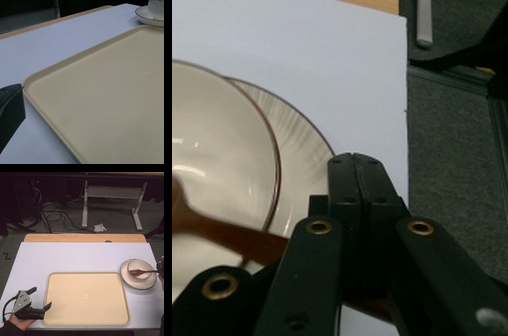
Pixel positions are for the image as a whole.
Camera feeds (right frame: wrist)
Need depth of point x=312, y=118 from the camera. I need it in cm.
Estimated at 22.9 cm.
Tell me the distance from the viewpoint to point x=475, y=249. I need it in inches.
About 36.4 in.
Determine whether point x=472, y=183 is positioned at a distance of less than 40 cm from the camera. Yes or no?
No
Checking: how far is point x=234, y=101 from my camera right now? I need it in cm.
13.5 cm.
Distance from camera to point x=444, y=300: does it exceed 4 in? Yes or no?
No
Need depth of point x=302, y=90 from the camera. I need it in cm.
Close to 23.9 cm.
